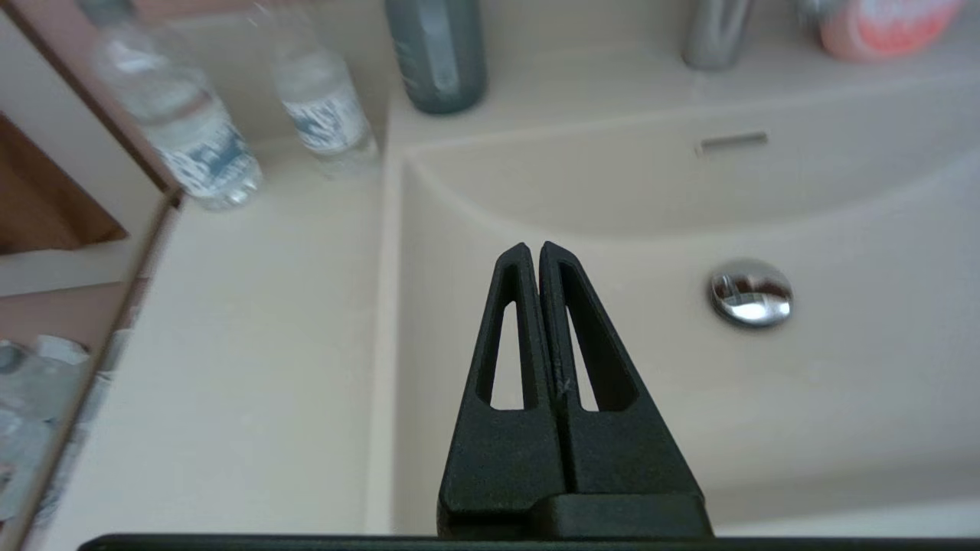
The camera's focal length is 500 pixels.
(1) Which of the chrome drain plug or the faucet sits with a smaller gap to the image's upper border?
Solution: the faucet
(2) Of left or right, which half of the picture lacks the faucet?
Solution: left
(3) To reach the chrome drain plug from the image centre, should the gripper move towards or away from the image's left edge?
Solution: away from
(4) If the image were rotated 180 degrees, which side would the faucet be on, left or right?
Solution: left
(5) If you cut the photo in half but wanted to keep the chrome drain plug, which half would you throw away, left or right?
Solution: left
